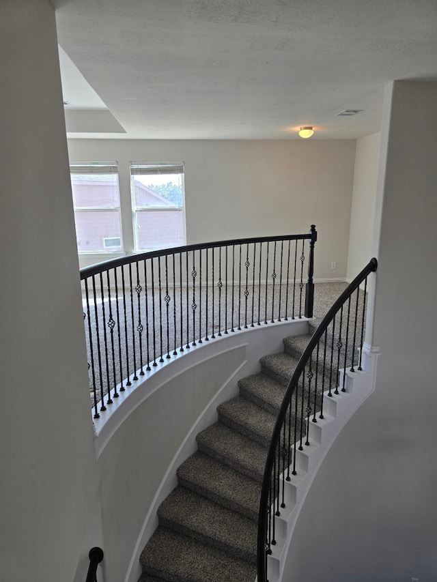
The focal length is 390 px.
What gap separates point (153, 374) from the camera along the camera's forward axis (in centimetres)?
314

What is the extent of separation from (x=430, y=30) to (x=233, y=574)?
3813 millimetres

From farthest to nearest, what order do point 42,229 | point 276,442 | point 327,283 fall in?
point 327,283, point 276,442, point 42,229

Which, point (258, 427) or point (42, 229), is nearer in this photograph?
point (42, 229)

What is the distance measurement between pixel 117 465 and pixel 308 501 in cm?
164

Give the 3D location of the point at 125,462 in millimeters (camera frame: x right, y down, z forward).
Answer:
(-667, 1231, 2768)

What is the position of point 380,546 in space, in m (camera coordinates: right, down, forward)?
(1.55, 2.43, 3.69)

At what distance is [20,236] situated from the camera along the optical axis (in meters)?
1.26

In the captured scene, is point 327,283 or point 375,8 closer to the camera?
point 375,8

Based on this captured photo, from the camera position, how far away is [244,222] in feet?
19.6

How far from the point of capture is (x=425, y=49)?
7.30ft

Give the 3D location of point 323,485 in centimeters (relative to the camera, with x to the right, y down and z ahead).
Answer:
(90, 167, 332)

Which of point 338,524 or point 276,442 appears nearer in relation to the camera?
point 276,442

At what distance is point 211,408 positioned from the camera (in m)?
4.02

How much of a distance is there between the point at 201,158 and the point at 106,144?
1.39 m

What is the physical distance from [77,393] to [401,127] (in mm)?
2920

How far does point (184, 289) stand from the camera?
6.06 m

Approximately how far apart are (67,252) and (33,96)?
64cm

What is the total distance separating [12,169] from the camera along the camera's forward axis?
3.98 ft

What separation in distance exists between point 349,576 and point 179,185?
16.9 ft

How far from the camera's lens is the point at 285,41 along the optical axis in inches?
82.0

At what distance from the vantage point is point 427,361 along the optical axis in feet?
11.0

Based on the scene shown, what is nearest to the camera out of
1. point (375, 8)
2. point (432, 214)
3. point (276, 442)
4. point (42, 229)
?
point (42, 229)
